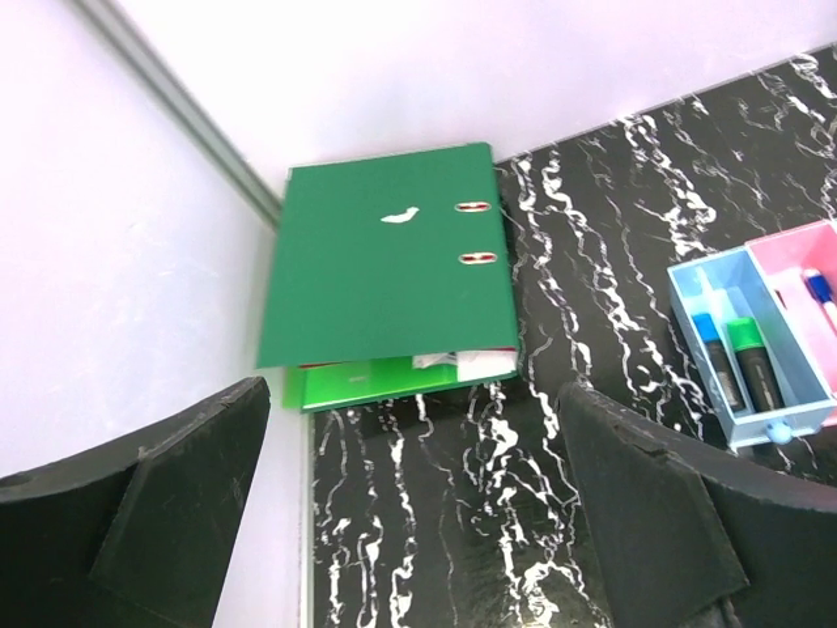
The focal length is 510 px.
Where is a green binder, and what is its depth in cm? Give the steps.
Pixel: (390, 262)
Edge pixels: (268, 294), (508, 261)
Span in pixels = √((508 - 268)² + (294 - 261)²) = 242 px
Real span ≈ 28.1 cm
Depth = focal length × real span / span in pixels = 510 × 28.1 / 242 = 59.2 cm
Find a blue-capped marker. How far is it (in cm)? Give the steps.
Pixel: (708, 332)
Edge pixels: (700, 314), (740, 410)
Span in pixels = √((740 - 700)² + (410 - 314)²) = 104 px
Real span ≈ 10.3 cm
Depth = focal length × real span / span in pixels = 510 × 10.3 / 104 = 50.5 cm
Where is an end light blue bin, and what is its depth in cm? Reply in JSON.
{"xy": [722, 284], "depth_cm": 53.8}
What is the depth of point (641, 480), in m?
0.096
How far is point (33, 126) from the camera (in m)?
0.417
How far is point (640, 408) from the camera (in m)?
0.524
